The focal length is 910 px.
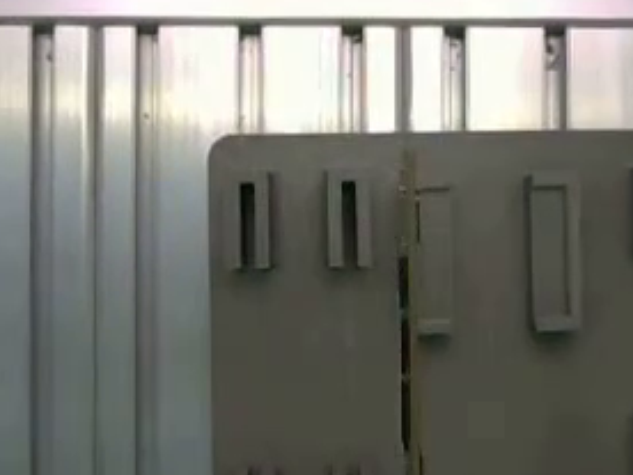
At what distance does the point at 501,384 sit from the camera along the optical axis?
1.133ft

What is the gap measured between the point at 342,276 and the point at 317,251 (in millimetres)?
13

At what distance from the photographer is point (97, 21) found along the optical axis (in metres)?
0.353

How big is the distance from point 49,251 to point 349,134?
124 millimetres

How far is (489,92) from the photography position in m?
0.351

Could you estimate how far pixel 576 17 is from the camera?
350mm

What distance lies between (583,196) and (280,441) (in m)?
0.148

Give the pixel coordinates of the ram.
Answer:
(407, 320)

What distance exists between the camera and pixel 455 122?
13.89 inches

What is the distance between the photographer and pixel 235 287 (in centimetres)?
34.6

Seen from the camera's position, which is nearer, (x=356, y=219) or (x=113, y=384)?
(x=356, y=219)

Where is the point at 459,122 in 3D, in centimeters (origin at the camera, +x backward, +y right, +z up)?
(-35.3, 5.6, 4.5)

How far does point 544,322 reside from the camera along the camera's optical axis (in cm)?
33.4

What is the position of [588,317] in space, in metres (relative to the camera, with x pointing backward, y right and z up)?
(-0.345, 0.104, -0.031)

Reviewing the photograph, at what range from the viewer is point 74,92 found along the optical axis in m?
0.353

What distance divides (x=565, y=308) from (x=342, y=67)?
0.126 metres

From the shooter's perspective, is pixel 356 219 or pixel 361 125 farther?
pixel 361 125

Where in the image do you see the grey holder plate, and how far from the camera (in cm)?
(585, 391), 34.5 cm
